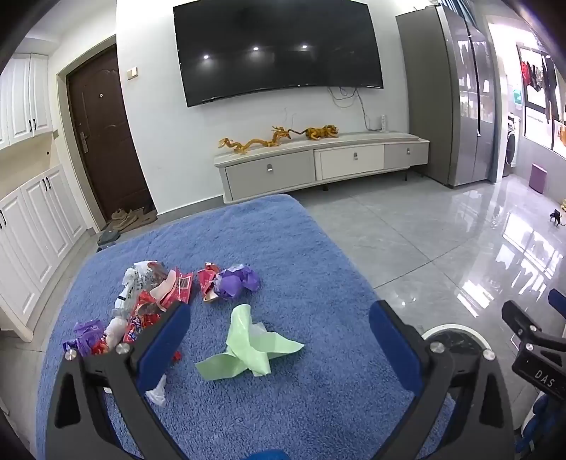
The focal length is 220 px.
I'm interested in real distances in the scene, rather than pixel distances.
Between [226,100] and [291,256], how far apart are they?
1.429 m

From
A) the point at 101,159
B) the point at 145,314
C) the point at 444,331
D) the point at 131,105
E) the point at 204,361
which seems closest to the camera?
the point at 204,361

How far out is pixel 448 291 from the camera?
700mm

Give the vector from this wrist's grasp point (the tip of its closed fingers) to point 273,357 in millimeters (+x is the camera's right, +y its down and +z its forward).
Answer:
(-6, 75, 49)

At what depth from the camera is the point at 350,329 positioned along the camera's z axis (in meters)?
0.207

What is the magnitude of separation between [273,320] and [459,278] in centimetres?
97.5

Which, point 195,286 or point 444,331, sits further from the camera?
point 444,331

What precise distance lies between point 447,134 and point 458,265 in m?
1.250

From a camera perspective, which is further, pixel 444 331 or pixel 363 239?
pixel 363 239

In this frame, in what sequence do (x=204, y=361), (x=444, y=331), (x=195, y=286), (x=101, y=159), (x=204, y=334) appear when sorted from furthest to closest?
(x=101, y=159)
(x=444, y=331)
(x=195, y=286)
(x=204, y=334)
(x=204, y=361)

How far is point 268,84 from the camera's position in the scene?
122.9 cm

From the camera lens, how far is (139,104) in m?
1.099

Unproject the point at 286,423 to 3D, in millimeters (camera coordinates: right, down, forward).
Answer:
(5, 159, 136)

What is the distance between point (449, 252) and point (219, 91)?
5.549ft

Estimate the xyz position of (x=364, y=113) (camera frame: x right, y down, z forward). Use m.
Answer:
(0.721, -1.069, 1.540)

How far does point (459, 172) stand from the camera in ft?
4.420

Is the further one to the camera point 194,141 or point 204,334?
point 194,141

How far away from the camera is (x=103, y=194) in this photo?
1832mm

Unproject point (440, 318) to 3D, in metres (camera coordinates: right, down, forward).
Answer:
(0.605, 0.304, 0.610)

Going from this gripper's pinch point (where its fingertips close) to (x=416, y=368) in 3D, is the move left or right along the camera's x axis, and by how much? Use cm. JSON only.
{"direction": "right", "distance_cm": 5.0}

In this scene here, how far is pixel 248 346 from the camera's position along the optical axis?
171 mm

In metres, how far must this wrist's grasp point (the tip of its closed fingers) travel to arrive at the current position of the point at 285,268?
0.173

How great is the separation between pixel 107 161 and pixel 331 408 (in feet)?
8.615

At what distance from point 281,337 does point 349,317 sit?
0.078 m

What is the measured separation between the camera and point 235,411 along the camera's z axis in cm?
14.9

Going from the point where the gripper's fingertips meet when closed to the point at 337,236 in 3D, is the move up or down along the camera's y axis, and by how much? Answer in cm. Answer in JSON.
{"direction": "up", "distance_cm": 4.5}

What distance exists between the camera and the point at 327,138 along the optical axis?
1.448 meters
